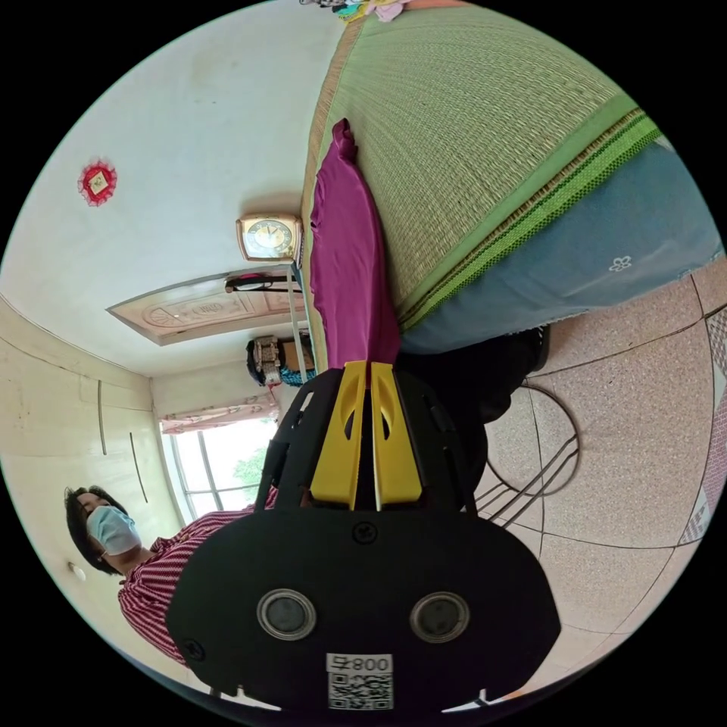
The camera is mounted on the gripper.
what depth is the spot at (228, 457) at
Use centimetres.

291.1 cm

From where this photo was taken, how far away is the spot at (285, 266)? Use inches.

52.4 in

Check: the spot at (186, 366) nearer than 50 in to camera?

nope

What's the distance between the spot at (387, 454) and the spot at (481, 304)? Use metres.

0.171 m

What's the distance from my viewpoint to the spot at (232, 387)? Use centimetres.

288.7 cm

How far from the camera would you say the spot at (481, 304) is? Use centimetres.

17.5 cm

